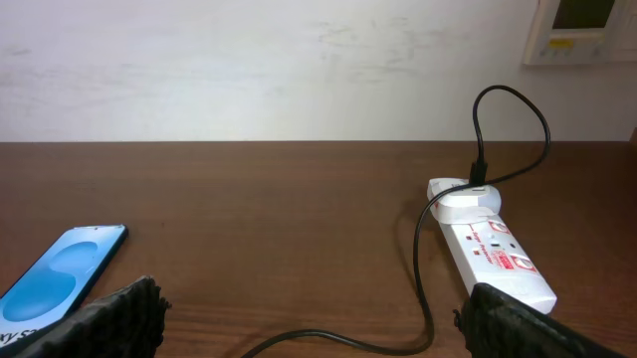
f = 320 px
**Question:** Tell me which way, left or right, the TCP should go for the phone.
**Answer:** Left.

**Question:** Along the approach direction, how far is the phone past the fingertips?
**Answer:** Approx. 15.5 cm.

